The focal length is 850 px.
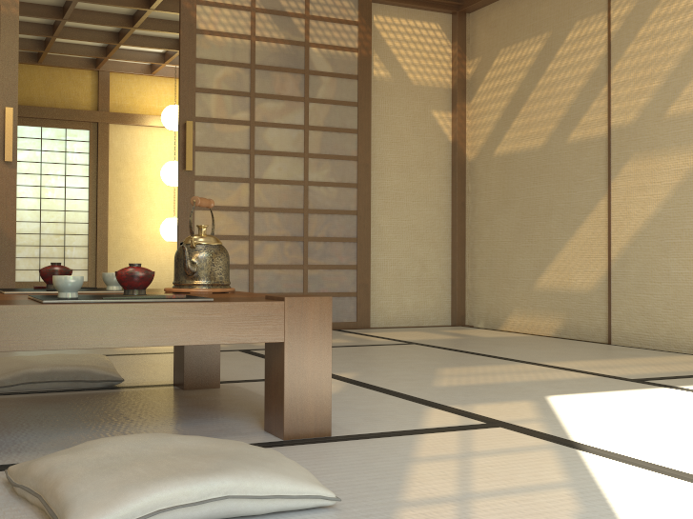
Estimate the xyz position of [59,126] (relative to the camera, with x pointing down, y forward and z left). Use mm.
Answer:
(-1688, 10472, 3629)

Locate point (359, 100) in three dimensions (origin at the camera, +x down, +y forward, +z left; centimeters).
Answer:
(-106, 562, -9)

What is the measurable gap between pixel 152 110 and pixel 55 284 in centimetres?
945

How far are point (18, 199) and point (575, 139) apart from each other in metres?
7.49

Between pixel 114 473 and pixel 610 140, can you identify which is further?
pixel 610 140

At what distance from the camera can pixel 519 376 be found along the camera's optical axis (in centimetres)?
331

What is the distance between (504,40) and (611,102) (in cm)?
115

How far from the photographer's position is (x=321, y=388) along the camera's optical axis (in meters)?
2.11

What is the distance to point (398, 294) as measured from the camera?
588 centimetres

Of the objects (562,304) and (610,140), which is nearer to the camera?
(610,140)

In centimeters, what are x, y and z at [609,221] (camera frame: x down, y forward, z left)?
(-21, 483, -147)

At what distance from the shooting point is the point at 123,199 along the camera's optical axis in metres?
10.9

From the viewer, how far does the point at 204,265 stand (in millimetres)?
2523

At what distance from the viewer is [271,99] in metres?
5.34

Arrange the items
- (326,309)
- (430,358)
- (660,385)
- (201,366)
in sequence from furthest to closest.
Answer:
(430,358)
(660,385)
(201,366)
(326,309)

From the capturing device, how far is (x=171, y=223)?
1047 centimetres

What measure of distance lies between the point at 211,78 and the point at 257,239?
1038 millimetres

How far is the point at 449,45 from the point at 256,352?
3.07 metres

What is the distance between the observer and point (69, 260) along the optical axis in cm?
1055

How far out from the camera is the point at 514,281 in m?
5.62

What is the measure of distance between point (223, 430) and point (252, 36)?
3623mm

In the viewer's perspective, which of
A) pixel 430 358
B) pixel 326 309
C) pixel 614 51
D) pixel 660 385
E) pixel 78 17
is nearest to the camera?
pixel 326 309

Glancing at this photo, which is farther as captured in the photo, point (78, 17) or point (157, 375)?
point (78, 17)
